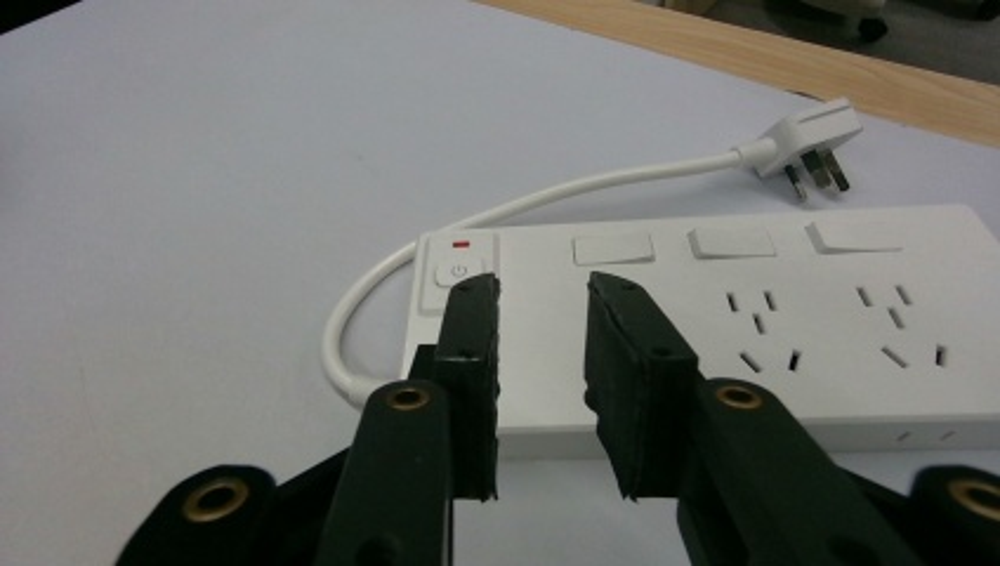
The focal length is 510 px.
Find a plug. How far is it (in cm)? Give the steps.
Pixel: (814, 130)
Opposite edges: (796, 114), (823, 186)
Span in the image = sqrt((823 - 796)**2 + (186 - 114)**2) = 77 px
Physical span ~ 3.4 cm
Depth = focal length * physical span / span in the image = 510 * 3.4 / 77 = 22.5 cm
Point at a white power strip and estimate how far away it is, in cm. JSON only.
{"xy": [829, 305], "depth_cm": 17.3}
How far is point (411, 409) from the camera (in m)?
0.069
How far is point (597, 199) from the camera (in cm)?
25.0
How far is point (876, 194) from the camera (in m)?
0.235
